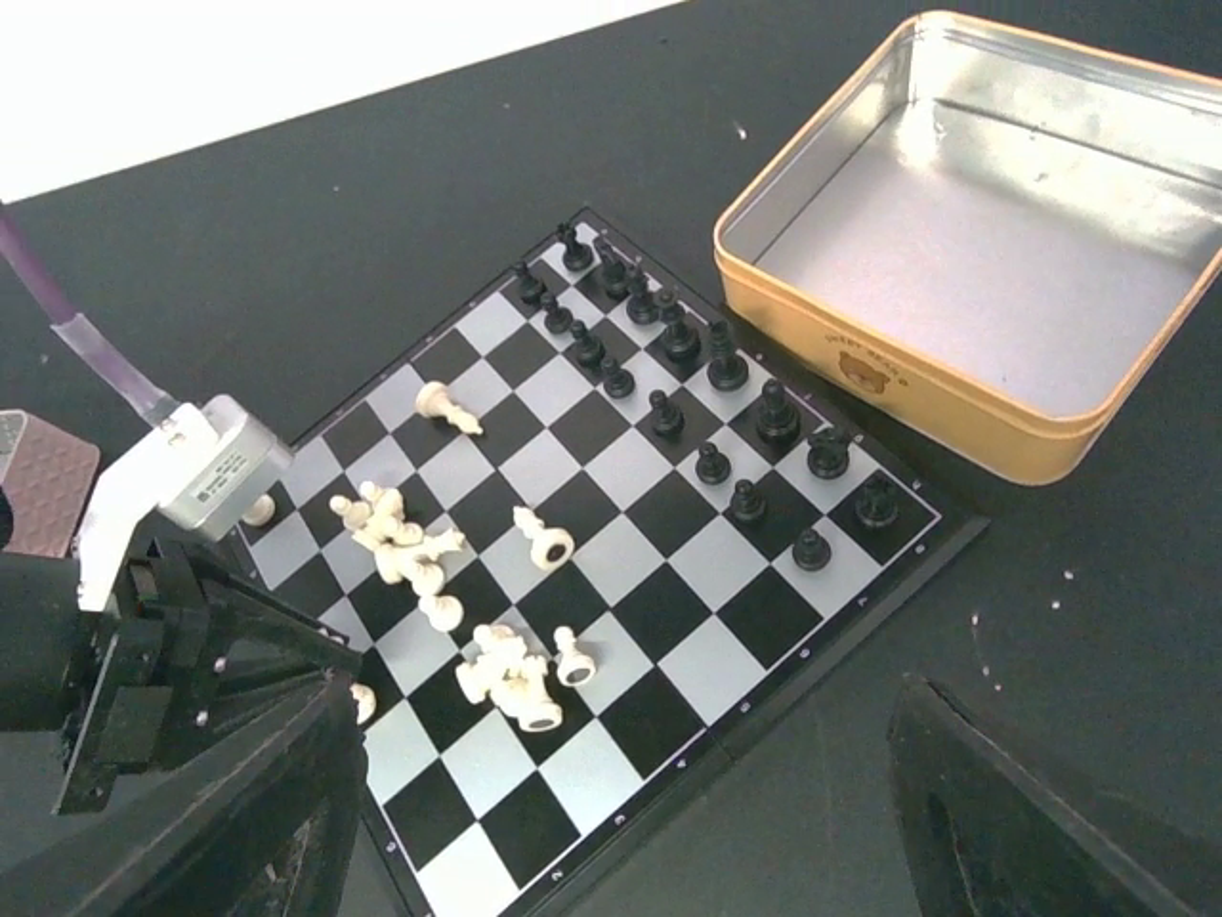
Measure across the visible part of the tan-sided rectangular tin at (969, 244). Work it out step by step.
Real size ≈ 19.1 cm
Opposite edges: (859, 395), (1109, 54)
Size in the image = sqrt((1109 - 859)^2 + (395 - 54)^2) = 423 px
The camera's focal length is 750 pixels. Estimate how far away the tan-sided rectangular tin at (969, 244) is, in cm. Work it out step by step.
Distance = focal length * real size / size in the image = 750 * 19.1 / 423 = 33.9 cm
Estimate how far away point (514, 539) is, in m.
0.350
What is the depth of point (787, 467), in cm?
33.0
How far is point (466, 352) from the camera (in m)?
0.409
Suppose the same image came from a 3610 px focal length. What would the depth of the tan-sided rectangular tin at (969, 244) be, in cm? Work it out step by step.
Distance = focal length * real size / size in the image = 3610 * 19.1 / 423 = 163.0 cm
